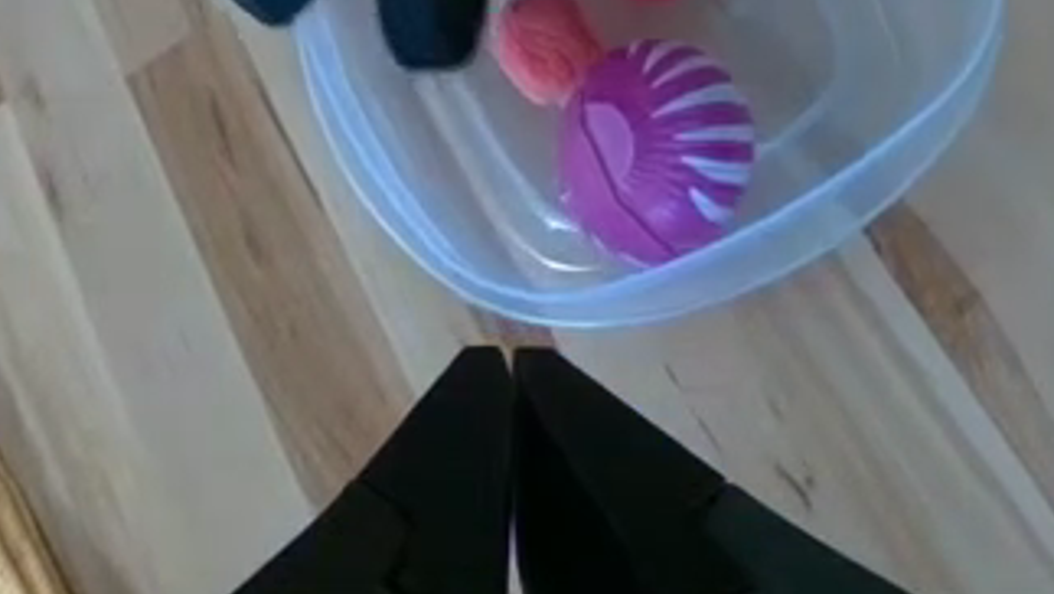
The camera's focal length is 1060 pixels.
Before I pick it up, is the magenta ball seen at (657, 132) wider than 3 cm?
[1] No
[2] Yes
Answer: [2]
At what distance from the camera does the magenta ball seen at (657, 132) appear?
[1] 98 cm
[2] 26 cm
[3] 50 cm
Answer: [2]
